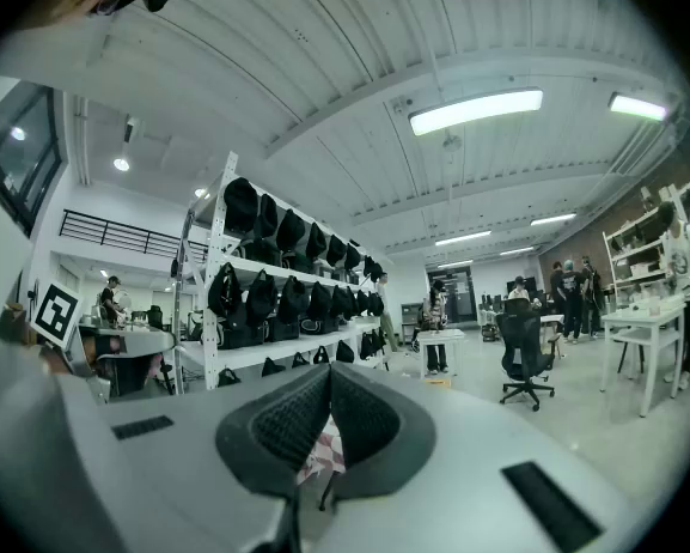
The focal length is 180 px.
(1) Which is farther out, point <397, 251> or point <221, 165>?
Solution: point <397, 251>
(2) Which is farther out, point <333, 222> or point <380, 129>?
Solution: point <333, 222>
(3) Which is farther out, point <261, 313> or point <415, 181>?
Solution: point <415, 181>
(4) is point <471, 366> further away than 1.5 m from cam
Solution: yes
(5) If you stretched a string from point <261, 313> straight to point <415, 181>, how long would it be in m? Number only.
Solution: 2.59
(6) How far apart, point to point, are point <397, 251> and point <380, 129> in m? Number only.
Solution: 3.36
